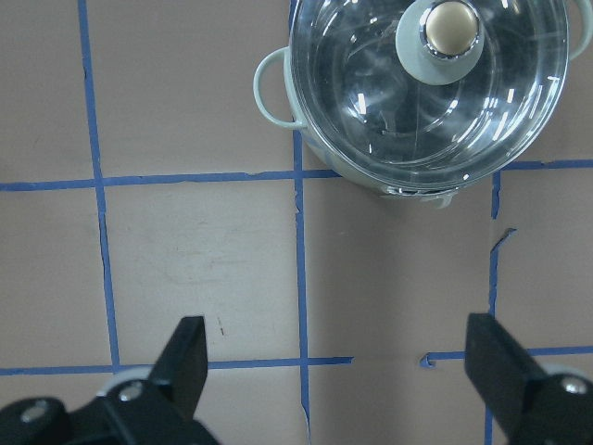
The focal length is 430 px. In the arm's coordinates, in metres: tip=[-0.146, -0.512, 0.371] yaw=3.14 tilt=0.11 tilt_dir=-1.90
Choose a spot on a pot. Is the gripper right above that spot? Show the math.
Pot: pixel (419, 96)
Going straight down, the gripper lands at: (310, 220)
Offset right in the image ≈ 0.108 m
Offset up in the image ≈ 0.130 m
Image right, in the arm's axes = (cos(yaw), sin(yaw)) = (cos(3.14), sin(3.14)) = (-1.000, 0.002)
Image up, in the arm's axes = (-sin(yaw), cos(yaw)) = (-0.002, -1.000)
Move = offset right × image right + offset up × image up = 0.108 × (-1.000, 0.002) + 0.130 × (-0.002, -1.000) = (-0.108, -0.130) m
New position = tip + move = (-0.146, -0.512) + (-0.108, -0.130) = (-0.254, -0.642) m
Distance to move = √((-0.108)² + (-0.130)²) = 0.169 m
Lined up (within 0.02 m)? 0.169 ≥ 0.02, so no
